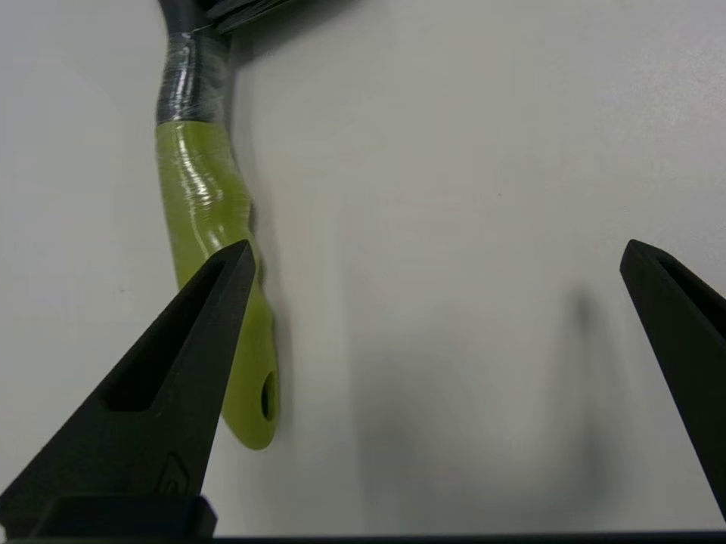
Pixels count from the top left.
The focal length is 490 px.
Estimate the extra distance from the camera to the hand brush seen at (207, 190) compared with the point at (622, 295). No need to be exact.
around 23mm

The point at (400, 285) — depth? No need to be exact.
around 180mm

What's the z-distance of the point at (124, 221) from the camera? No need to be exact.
around 231mm

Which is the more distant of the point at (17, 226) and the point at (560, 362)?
the point at (17, 226)

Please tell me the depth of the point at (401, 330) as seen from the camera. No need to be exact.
around 180mm

